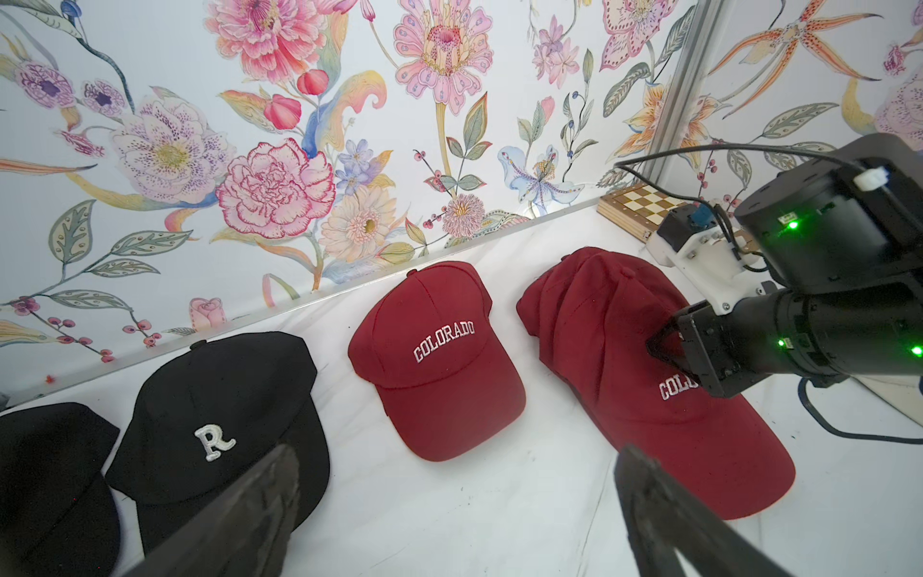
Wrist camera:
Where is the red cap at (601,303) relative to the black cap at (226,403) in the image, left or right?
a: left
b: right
b
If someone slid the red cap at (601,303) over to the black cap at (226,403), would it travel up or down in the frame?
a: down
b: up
a
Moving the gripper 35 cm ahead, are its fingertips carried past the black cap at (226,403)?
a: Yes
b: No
a
